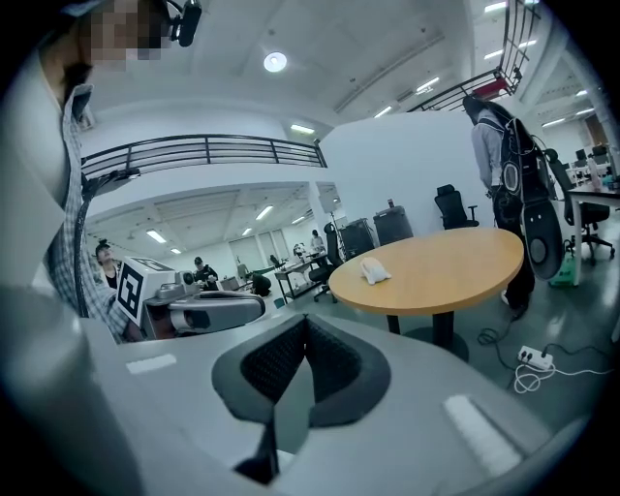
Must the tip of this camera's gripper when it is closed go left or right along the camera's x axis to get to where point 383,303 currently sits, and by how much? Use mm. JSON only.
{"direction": "right", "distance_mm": 213}

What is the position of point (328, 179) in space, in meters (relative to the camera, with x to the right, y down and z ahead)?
(0.474, -1.629, 3.484)

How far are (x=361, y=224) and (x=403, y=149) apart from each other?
1.68 m

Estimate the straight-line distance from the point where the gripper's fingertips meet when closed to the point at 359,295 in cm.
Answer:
42.1

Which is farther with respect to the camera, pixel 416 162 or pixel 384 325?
pixel 416 162

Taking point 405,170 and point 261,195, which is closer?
point 405,170

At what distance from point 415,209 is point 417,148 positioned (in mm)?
1148

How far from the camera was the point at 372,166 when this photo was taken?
2.75 meters

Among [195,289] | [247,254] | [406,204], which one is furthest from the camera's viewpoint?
[247,254]

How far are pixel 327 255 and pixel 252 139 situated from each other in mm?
2798

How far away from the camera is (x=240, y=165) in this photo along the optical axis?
2.24 meters

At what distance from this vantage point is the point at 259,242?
5.11m

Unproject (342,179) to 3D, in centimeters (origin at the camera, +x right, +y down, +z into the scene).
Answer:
(78.7, -157.4, 334.0)

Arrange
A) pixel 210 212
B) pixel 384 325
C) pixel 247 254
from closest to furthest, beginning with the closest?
1. pixel 384 325
2. pixel 210 212
3. pixel 247 254

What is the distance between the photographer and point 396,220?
220.5cm

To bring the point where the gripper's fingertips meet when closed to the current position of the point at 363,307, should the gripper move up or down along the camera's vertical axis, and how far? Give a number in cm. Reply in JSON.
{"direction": "down", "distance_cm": 13.6}

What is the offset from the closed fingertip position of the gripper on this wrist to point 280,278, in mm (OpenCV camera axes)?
(-532, 568, 2501)

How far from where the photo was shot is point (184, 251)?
4.33m

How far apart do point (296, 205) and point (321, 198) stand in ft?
6.84

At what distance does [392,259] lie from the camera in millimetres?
724

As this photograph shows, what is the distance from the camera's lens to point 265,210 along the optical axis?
3.89 m

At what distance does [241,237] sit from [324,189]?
343.2 cm

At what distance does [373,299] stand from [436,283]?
0.20 m

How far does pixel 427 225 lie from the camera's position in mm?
2261

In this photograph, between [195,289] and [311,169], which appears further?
[311,169]

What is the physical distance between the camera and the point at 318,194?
3182mm

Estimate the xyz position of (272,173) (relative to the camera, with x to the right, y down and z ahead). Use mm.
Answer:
(-711, -1351, 2596)
